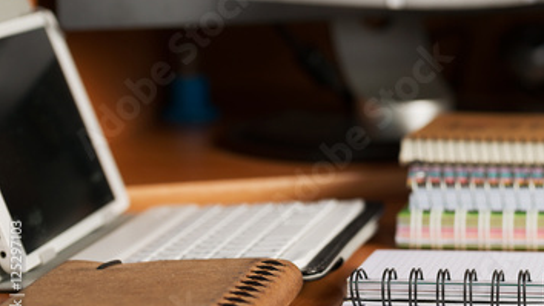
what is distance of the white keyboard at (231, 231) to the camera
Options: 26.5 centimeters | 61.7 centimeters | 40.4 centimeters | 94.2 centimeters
94.2 centimeters

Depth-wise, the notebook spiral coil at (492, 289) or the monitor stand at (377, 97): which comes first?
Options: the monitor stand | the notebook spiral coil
the notebook spiral coil

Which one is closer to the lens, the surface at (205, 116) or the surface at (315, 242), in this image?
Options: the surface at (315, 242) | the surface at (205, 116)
the surface at (315, 242)

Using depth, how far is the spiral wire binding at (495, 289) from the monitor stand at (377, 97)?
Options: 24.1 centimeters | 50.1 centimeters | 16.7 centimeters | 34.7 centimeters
34.7 centimeters

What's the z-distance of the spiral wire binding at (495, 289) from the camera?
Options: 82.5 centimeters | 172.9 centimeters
82.5 centimeters

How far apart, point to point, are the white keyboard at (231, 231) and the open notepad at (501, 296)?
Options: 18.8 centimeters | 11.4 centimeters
18.8 centimeters

